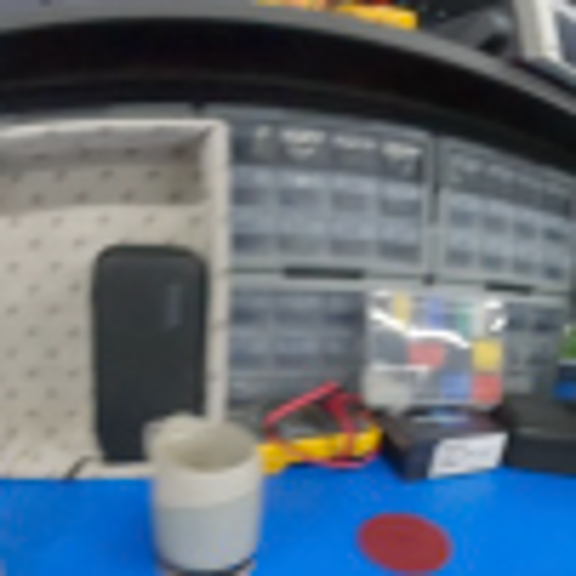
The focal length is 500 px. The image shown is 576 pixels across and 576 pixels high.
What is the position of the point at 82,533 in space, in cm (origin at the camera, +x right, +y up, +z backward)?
(-17.3, -20.9, -36.6)

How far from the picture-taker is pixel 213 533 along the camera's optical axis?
31.6cm

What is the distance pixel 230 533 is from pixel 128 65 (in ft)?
1.802

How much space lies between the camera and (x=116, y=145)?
1.499 ft

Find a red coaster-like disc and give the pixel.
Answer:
[407, 538]

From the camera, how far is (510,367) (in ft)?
2.157

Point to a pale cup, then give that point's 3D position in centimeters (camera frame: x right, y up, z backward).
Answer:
[208, 499], at (-5.1, -14.1, -31.0)

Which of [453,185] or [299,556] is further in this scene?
[453,185]

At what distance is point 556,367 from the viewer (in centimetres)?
67.6

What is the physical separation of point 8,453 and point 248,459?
319 mm

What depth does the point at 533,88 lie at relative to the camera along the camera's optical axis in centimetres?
45.9

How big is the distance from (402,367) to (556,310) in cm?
29.7

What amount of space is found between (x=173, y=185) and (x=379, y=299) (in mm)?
252

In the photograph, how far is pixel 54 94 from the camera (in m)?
0.620

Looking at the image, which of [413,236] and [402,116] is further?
[402,116]

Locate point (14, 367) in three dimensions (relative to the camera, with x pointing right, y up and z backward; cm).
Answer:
(-30.5, -8.1, -49.5)

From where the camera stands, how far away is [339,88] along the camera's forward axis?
686 mm

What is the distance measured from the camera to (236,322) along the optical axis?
1.835 ft

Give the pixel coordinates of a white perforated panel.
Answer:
[88,282]

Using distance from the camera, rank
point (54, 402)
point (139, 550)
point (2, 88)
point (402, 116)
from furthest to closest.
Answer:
point (402, 116) > point (2, 88) > point (54, 402) > point (139, 550)
